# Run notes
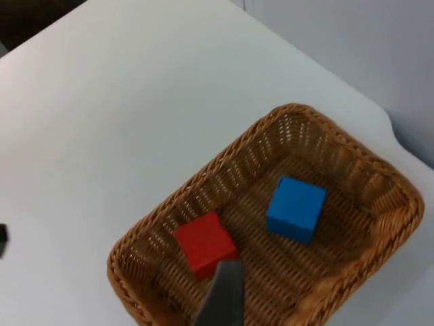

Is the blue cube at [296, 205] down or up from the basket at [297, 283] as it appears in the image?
Up.
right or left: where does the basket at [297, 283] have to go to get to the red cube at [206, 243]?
Left.
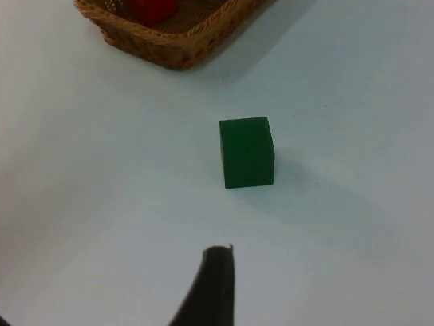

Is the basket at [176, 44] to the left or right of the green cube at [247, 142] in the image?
Left.
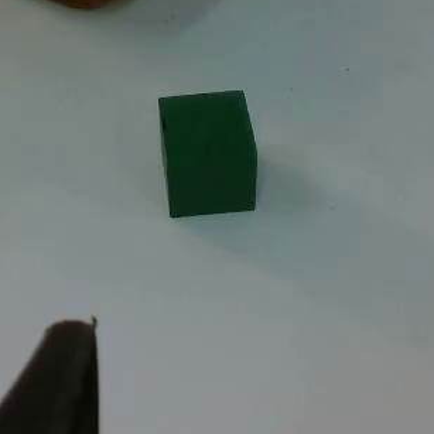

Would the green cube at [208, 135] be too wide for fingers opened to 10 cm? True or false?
False.
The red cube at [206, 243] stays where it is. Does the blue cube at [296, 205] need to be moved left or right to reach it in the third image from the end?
Left.
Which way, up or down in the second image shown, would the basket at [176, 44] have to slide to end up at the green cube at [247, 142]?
Down.
